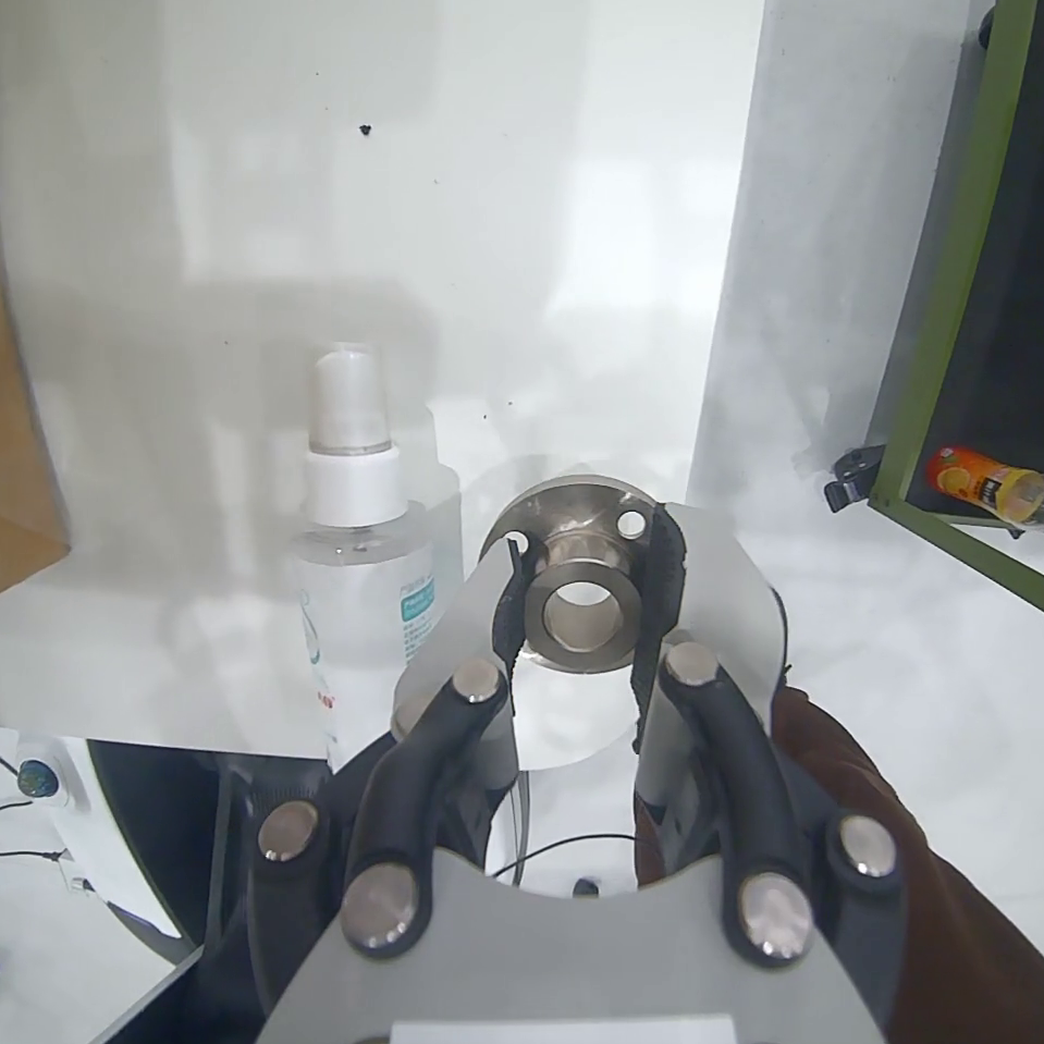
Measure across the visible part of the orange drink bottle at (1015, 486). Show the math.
True span ≈ 6.3 cm
Edge pixels: (1002, 520), (1023, 468)
Span in pixels = sqrt((1023 - 1002)^2 + (520 - 468)^2) = 56 px
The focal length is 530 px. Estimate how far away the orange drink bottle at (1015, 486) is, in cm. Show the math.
Depth = focal length * true span / span in pixels = 530 * 6.3 / 56 = 59.6 cm
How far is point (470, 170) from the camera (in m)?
0.134
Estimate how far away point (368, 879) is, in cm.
5.7
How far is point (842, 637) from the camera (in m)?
0.890
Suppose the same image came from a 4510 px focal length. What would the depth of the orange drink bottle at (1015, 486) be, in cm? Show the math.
Depth = focal length * true span / span in pixels = 4510 * 6.3 / 56 = 507.4 cm
